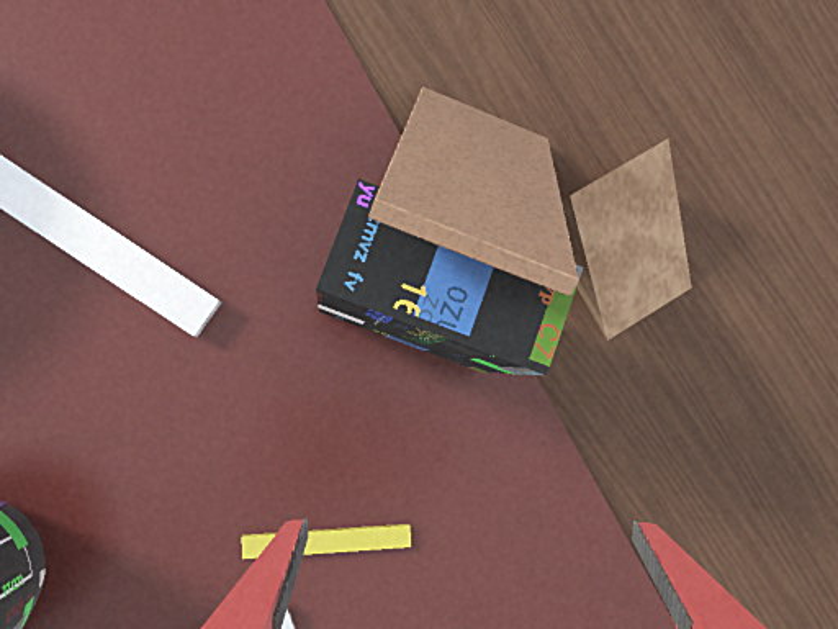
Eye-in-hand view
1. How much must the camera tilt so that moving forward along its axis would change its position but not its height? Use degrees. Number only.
81
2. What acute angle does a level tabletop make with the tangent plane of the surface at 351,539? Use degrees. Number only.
1
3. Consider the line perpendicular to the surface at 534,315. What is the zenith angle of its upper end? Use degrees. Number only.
0
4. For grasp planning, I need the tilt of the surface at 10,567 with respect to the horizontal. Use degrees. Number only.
87
